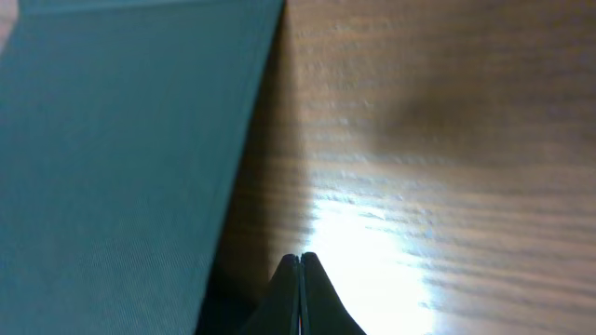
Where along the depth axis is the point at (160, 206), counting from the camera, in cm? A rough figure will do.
roughly 12 cm
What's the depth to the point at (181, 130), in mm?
roughly 130 mm
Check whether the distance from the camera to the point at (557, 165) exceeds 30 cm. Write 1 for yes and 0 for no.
0
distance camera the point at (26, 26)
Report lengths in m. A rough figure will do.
roughly 0.20 m
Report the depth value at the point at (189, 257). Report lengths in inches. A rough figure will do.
roughly 4 in
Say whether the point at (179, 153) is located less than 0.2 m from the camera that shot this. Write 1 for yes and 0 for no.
1
